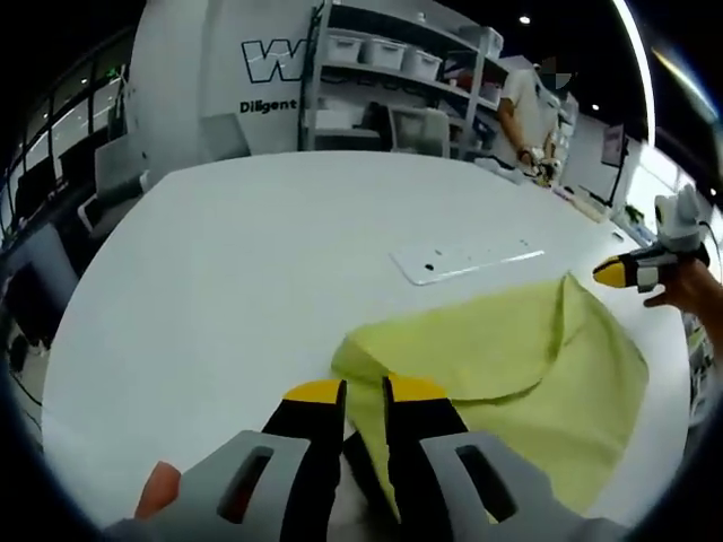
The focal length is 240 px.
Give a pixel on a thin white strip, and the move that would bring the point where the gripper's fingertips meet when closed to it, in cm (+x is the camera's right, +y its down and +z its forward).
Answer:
(469, 262), offset (12.6, -6.0, 14.7)

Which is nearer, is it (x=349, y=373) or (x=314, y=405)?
(x=314, y=405)

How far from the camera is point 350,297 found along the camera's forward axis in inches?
8.09

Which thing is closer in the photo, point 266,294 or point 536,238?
point 266,294

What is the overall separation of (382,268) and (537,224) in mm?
435

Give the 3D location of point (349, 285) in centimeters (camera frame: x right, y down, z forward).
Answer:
(-1.6, 1.3, 21.7)

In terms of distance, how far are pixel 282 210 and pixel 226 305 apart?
184mm

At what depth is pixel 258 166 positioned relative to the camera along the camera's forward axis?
50.8 cm

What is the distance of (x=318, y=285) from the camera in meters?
0.213

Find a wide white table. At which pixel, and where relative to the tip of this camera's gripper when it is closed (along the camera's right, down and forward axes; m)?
[226, 282], offset (-0.130, -0.039, 0.075)

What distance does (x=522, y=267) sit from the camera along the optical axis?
0.281 metres

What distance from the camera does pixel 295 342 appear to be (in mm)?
163

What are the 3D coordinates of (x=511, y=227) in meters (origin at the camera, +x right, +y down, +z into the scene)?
(0.269, -0.080, 0.386)

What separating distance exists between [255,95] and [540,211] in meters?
2.266

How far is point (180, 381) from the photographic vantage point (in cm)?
11.7

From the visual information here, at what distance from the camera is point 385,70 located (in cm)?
131.3

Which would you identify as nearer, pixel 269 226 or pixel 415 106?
pixel 269 226

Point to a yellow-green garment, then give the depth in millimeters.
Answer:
(508, 373), 149 millimeters

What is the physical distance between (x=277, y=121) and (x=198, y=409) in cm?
234.0

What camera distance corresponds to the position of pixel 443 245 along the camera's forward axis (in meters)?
0.294
